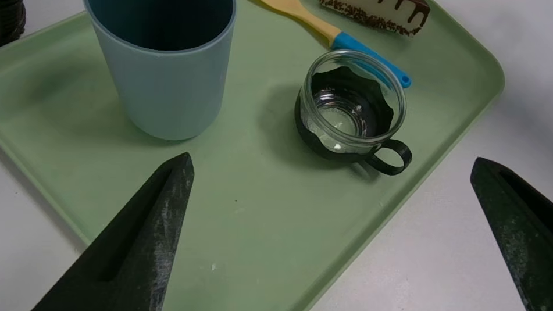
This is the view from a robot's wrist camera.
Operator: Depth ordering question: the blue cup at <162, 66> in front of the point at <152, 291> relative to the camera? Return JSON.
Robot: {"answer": false}
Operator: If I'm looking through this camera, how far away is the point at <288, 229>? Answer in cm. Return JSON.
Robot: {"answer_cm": 26.3}
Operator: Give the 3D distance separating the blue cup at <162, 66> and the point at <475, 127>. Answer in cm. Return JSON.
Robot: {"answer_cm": 28.3}
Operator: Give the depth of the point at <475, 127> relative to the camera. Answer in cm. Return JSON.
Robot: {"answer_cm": 33.8}
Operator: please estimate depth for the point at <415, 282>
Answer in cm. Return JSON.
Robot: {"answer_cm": 26.4}
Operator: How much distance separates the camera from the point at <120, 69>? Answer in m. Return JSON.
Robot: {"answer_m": 0.203}
